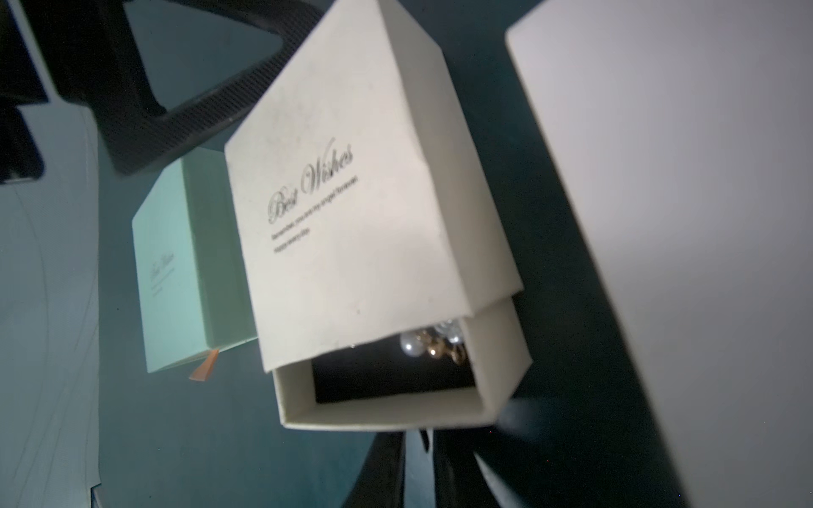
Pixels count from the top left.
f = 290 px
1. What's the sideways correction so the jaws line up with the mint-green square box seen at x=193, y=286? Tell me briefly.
For the mint-green square box seen at x=193, y=286: 104 millimetres left.
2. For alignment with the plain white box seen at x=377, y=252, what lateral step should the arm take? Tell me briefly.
Something like 12 millimetres left.
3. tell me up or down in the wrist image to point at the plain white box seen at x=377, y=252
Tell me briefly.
That's a move up.
